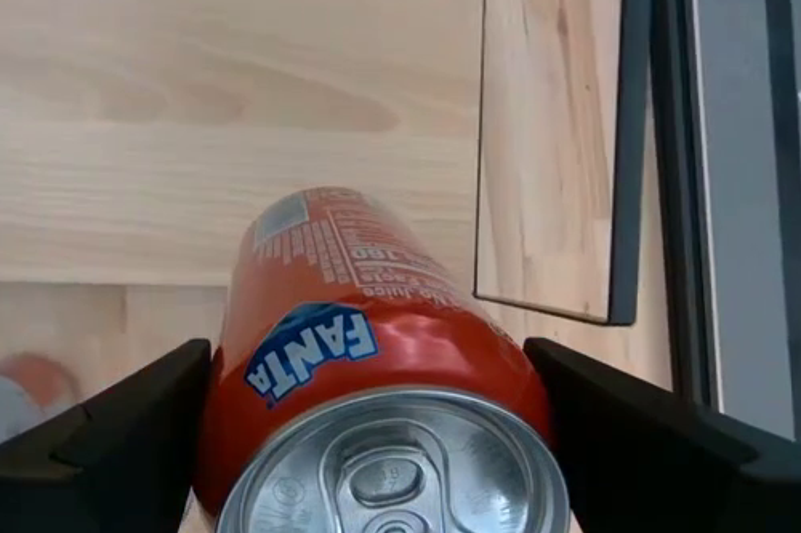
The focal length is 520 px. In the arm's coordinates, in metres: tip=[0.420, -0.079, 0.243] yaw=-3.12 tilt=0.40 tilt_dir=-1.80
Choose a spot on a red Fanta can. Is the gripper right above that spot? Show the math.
Red Fanta can: pixel (369, 376)
Where the gripper would land: (376, 356)
Error right in the image ~ -0.009 m
Error up in the image ~ 0.003 m
Image right, in the arm's axes = (cos(yaw), sin(yaw)) = (cos(-3.12), sin(-3.12)) = (-1.000, -0.022)
Image up, in the arm's axes = (-sin(yaw), cos(yaw)) = (0.022, -1.000)
Move = error right * image right + error up * image up = -0.009 * (-1.000, -0.022) + 0.003 * (0.022, -1.000) = (0.009, -0.003) m
New position = tip + move = (0.420, -0.079) + (0.009, -0.003) = (0.429, -0.082) m
Length of the move = sqrt(0.009**2 + (-0.003)**2) = 0.009 m
Lined up (within 0.02 m)? 0.009 < 0.02, so yes
